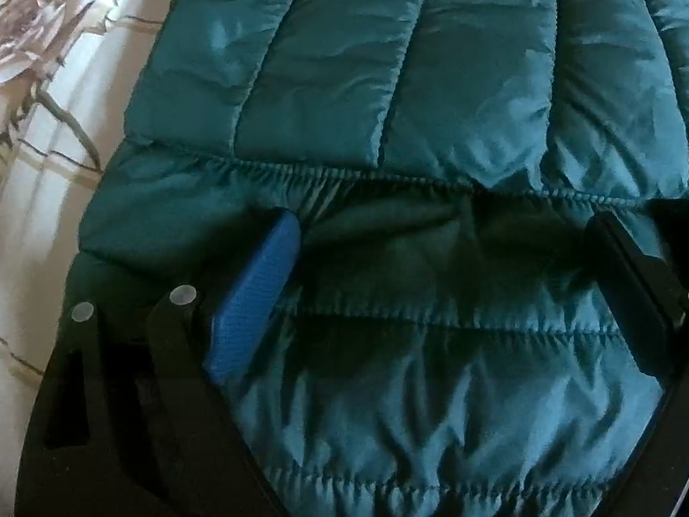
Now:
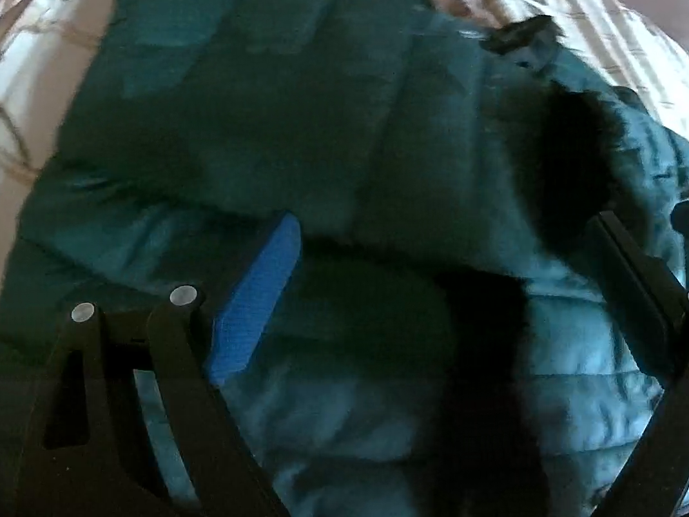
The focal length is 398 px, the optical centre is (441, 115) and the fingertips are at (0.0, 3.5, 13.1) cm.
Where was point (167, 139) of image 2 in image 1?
[270, 84]
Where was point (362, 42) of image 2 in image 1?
out of view
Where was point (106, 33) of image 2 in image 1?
out of view
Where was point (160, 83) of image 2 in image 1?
[258, 21]
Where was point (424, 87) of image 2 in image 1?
out of view
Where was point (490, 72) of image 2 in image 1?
out of view
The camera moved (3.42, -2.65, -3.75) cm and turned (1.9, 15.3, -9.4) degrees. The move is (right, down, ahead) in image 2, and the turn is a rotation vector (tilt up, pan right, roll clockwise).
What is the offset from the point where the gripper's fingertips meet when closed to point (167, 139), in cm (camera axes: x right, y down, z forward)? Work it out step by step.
In image 1: (270, 84)
Lens distortion: too large to triangulate
Estimated depth ≈ 13.4 cm
Right of the camera ≈ -11.2 cm
Down from the camera ≈ 1.0 cm
Offset = (right, down, depth) - fingertips = (-11.2, 1.0, 13.4) - (0.0, 3.5, 13.1) = (-11.2, -2.5, 0.3) cm
If I closed now, would that point be between the fingertips? no
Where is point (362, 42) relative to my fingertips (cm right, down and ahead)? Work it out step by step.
In image 1: out of view, so can't triangulate
Estimated depth ≈ 19.9 cm
Right of the camera ≈ -4.1 cm
Down from the camera ≈ -3.8 cm
Offset = (right, down, depth) - fingertips = (-4.1, -3.8, 19.9) - (0.0, 3.5, 13.1) = (-4.1, -7.3, 6.8) cm
If I closed now, would that point be between the fingertips? no
